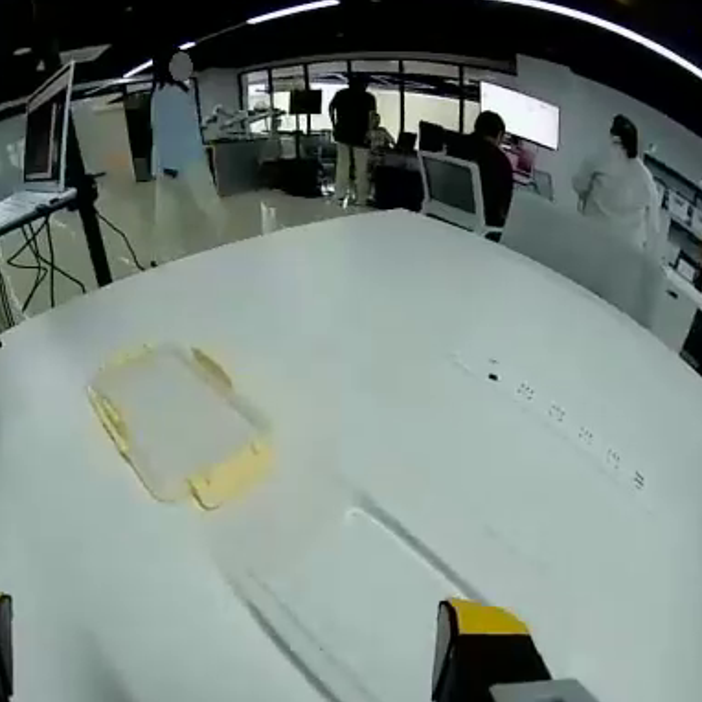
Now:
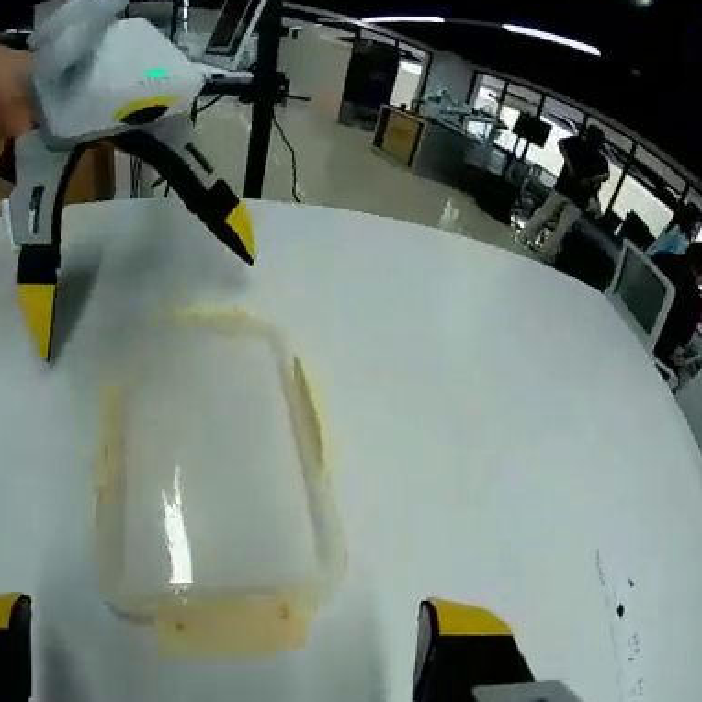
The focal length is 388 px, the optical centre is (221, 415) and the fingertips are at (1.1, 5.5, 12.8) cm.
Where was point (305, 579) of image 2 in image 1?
[254, 436]
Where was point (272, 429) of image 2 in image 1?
[199, 388]
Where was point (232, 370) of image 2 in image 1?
[159, 377]
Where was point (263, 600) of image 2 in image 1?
[240, 450]
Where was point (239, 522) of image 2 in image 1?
[207, 431]
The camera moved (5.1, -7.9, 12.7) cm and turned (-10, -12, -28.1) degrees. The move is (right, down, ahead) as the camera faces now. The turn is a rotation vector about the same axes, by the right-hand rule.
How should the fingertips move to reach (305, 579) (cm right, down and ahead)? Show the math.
Match in image 1: (254, 436)
Lens distortion: too large to triangulate
Estimated depth ≈ 16.0 cm
Right of the camera ≈ 3.8 cm
Down from the camera ≈ 7.4 cm
From the fingertips = (right, down, depth) - fingertips = (3.8, 7.4, 16.0) - (1.1, 5.5, 12.8) = (2.7, 1.9, 3.2) cm
If I closed now, would that point be between the fingertips? no
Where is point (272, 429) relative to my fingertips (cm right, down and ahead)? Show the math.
Match in image 1: (199, 388)
Lens distortion: small
Without the rotation = (199, 388) rotated by (10, 12, 28.1) degrees = (311, 333)
Parallax in y = 333 - 429 = -96 px
Pixels from centre = 333 - 415 = -82 px
Depth = (focal length · move down - pixels from centre · move ahead) / parallax = (388 · (-7.9) - (-82) · 12.7) / (-96) = (-3065.2 - (-1041.4)) / (-96) = -2023.8 / (-96) = 21.1 cm
Right of the camera = (x - centre x) · depth / focal length = (272 - 221) · 21.1 / 388 = 2.8 cm
Down from the camera = (y - centre y) · depth / focal length = (429 - 415) · 21.1 / 388 = 0.8 cm
From the fingertips = (right, down, depth) - fingertips = (2.8, 0.8, 21.1) - (1.1, 5.5, 12.8) = (1.7, -4.7, 8.3) cm
If I closed now, would that point be between the fingertips? no
